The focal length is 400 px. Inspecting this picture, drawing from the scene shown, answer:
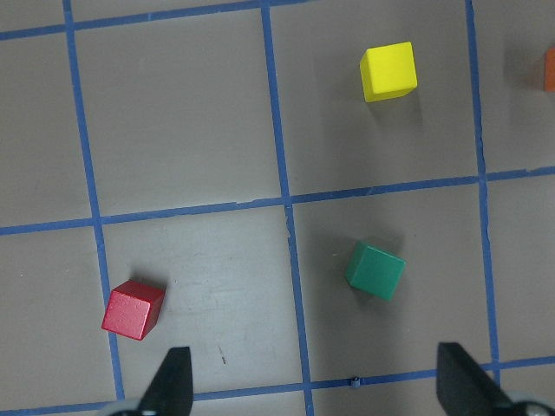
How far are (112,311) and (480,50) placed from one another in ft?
1.751

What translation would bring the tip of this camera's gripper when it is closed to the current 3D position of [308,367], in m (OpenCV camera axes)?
(0.024, 0.142, 0.350)

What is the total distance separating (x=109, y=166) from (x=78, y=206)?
64 millimetres

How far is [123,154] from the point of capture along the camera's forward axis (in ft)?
1.627

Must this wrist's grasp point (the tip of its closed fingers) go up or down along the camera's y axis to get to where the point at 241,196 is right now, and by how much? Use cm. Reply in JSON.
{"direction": "up", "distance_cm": 7.4}

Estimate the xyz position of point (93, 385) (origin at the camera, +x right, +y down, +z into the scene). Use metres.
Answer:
(-0.239, 0.225, 0.514)

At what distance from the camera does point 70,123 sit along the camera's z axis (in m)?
0.494

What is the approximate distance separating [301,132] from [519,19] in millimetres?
296

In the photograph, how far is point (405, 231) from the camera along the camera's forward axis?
0.499 m

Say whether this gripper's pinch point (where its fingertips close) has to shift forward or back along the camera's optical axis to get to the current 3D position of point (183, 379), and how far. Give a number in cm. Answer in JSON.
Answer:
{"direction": "back", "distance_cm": 2.7}

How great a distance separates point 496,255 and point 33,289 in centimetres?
58.3

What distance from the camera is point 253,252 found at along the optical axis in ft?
1.648

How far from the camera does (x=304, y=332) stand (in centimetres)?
50.8

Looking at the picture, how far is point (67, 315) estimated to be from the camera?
1.670 ft

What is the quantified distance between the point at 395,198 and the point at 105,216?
360 millimetres

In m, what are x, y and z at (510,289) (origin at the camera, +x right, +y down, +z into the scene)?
(0.289, 0.100, 0.503)

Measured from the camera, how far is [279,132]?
0.493 metres

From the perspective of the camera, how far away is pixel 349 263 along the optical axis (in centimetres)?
49.0

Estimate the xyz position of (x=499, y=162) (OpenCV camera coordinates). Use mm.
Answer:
(270, -58, 494)

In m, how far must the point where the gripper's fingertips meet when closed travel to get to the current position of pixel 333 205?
0.348

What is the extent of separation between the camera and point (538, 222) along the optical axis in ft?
1.633

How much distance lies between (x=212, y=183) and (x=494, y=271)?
368 millimetres
